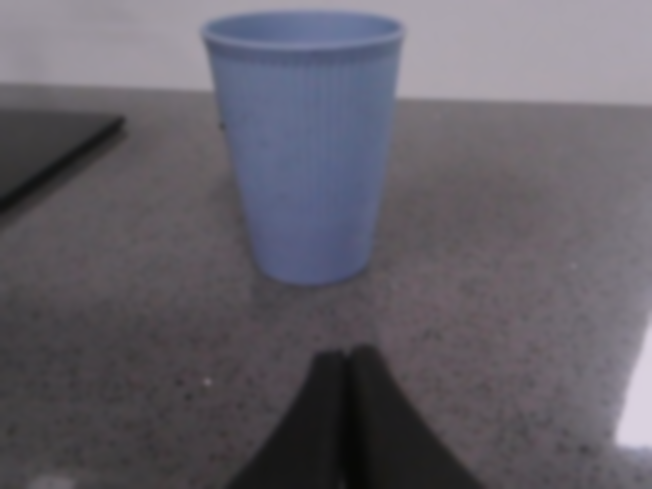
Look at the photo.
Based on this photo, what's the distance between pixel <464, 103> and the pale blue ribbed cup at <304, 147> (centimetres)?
32.9
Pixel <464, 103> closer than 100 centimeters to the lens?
yep
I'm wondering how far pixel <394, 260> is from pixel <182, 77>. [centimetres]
35.7
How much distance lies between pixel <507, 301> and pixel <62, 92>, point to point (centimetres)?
46.8
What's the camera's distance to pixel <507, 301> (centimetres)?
26.5
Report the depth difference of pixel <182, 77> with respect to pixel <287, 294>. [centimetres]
29.7
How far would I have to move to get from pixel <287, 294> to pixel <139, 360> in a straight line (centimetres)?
6.8
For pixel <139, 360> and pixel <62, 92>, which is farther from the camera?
pixel <62, 92>
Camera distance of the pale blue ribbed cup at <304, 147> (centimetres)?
23.2
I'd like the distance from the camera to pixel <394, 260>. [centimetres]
29.8
